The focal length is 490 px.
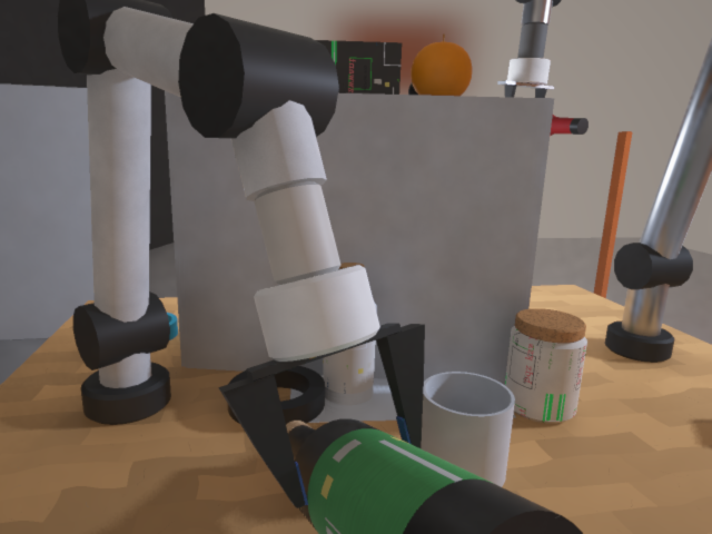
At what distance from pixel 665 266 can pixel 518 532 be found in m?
0.64

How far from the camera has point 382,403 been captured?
1.896 feet

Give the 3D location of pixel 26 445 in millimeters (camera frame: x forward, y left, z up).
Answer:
(480, 326, -176)

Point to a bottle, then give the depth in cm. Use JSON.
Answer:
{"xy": [403, 488], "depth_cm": 22.9}

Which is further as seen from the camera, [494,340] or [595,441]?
[494,340]

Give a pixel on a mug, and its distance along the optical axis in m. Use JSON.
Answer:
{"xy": [468, 432], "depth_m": 0.412}

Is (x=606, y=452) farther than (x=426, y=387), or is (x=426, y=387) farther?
(x=606, y=452)

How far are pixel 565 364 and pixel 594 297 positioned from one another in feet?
1.92

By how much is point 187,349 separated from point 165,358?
56 millimetres

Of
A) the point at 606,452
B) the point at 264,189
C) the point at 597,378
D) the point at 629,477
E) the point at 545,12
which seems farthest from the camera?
the point at 545,12

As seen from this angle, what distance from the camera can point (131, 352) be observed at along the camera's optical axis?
1.700 feet

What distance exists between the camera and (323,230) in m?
0.30

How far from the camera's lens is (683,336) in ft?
2.71

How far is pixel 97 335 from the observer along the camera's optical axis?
0.49 metres

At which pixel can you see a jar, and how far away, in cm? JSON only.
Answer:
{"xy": [546, 364], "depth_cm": 52.5}

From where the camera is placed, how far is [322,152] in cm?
57.5

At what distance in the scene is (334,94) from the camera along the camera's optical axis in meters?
0.32

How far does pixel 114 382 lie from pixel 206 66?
1.246ft

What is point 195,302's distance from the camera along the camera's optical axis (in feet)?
2.07

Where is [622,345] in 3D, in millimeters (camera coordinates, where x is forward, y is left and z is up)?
(729, -400, -118)
